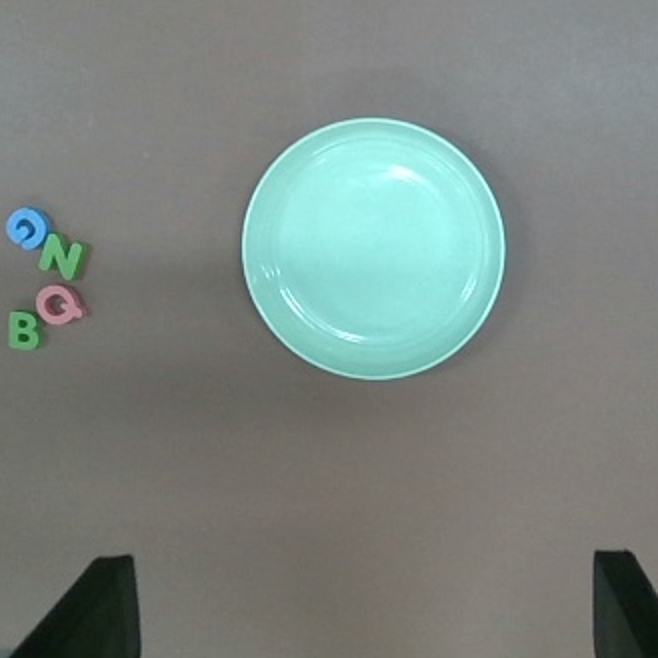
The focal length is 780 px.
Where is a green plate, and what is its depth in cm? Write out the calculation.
Position in the image: (373, 247)
Endpoints: (243, 249), (505, 249)
Apparent size = 505 - 243 = 262 px
Real size ≈ 19.8 cm
Distance from the camera = focal length · real size / apparent size = 780 · 19.8 / 262 = 58.9 cm
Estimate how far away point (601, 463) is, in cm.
62.9
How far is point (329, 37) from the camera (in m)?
0.583
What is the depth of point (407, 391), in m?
0.626
